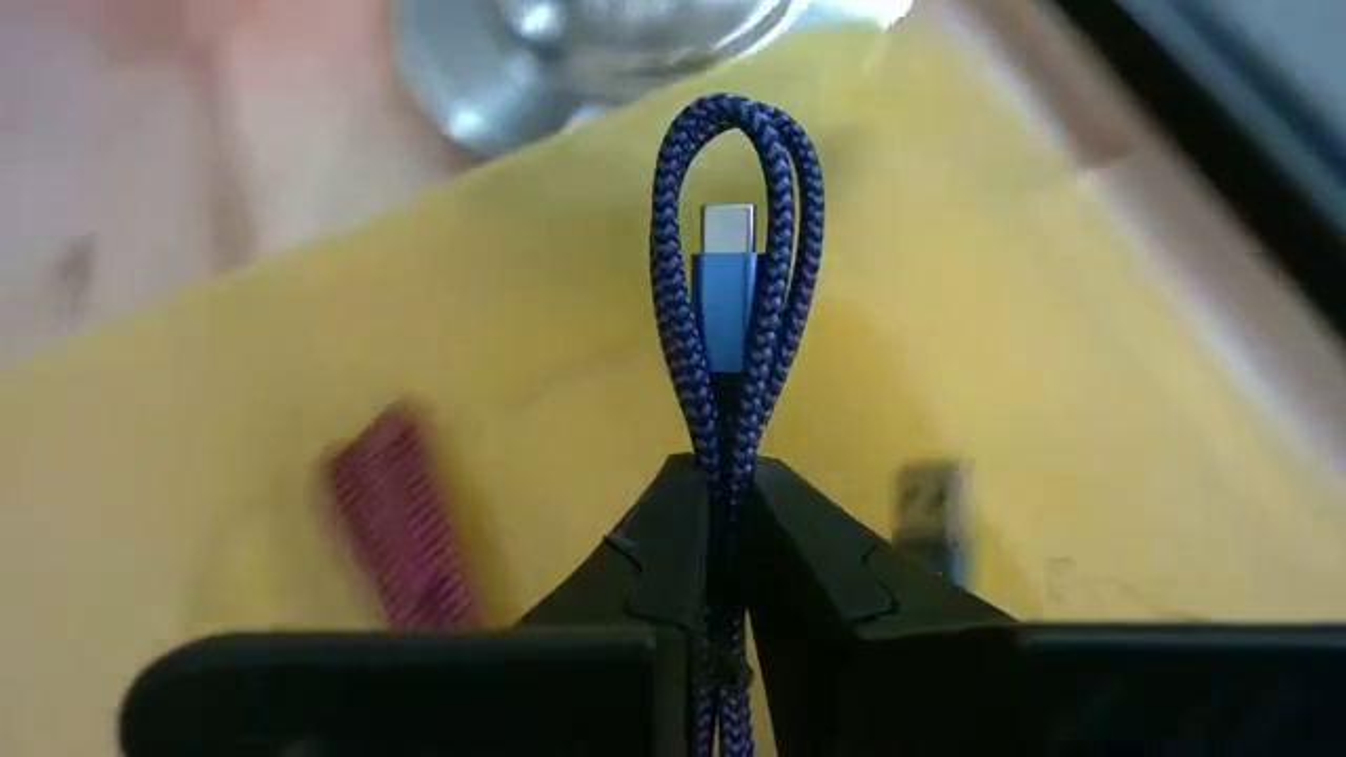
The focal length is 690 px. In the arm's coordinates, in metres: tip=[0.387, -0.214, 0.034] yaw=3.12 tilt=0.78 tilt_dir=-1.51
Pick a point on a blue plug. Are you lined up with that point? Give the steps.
Blue plug: at (726, 430)
Spot straight below the gripper: (733, 542)
Offset right in the image: about -0.001 m
Offset up in the image: about 0.006 m
Image right, in the arm's axes = (cos(yaw), sin(yaw)) = (cos(3.12), sin(3.12)) = (-1.000, 0.022)
Image up, in the arm's axes = (-sin(yaw), cos(yaw)) = (-0.022, -1.000)
Move = offset right * image right + offset up * image up = -0.001 * (-1.000, 0.022) + 0.006 * (-0.022, -1.000) = (0.001, -0.006) m
Goal = tip + move = (0.387, -0.214) + (0.001, -0.006) = (0.388, -0.220) m
Distance to move = sqrt(0.001^2 + (-0.006)^2) = 0.006 m
Lined up (within 0.02 m)? 0.006 < 0.02, so yes
